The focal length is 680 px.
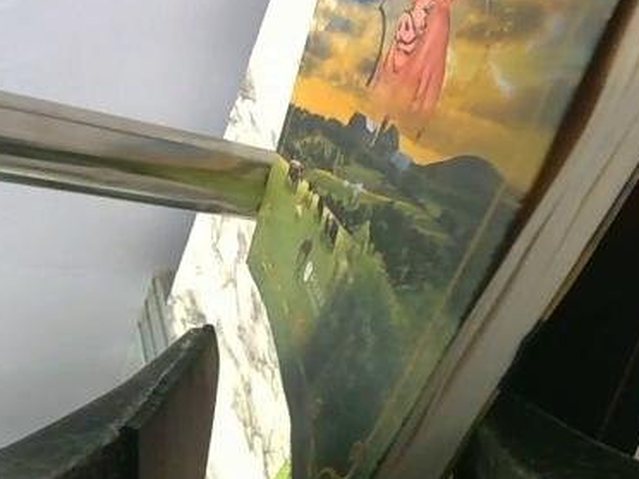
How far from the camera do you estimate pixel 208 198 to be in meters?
0.219

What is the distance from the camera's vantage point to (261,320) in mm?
425

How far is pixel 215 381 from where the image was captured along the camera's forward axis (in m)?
0.145

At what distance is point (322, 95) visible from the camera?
180 mm

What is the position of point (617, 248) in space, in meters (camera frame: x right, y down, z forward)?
(0.048, 0.001, 0.107)

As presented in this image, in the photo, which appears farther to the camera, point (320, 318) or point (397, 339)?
point (320, 318)

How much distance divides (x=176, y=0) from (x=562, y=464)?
0.494 meters

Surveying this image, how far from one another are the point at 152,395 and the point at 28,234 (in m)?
0.531

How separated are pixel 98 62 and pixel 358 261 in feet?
1.465

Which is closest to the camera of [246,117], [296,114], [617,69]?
[617,69]

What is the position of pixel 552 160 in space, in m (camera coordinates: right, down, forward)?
(0.027, -0.009, 0.078)

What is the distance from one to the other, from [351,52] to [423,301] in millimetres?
85

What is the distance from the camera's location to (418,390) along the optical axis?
0.093 m

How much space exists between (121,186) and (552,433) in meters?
0.156

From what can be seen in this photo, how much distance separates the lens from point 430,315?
9.6cm

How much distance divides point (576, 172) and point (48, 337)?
2.156 ft

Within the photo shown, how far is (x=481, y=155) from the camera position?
9.3 centimetres

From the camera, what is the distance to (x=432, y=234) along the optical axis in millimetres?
102

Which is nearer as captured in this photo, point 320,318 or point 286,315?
point 320,318

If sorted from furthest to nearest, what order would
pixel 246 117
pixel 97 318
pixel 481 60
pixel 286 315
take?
1. pixel 97 318
2. pixel 246 117
3. pixel 286 315
4. pixel 481 60

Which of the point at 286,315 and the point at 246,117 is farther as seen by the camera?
the point at 246,117

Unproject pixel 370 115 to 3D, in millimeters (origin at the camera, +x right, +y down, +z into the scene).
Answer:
(11, -26, 142)

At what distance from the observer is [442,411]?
0.096m
